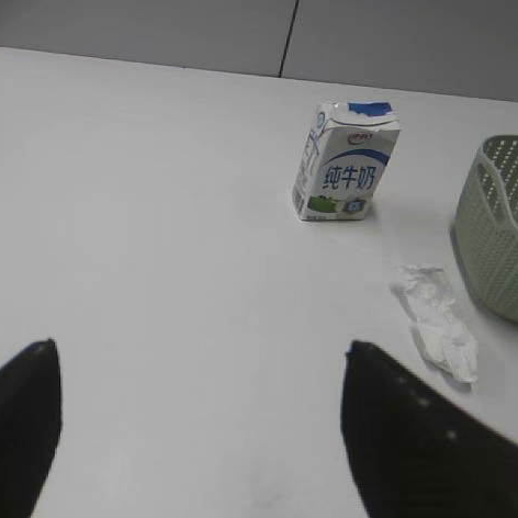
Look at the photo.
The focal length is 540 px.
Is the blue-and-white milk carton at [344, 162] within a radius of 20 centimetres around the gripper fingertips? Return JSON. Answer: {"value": false}
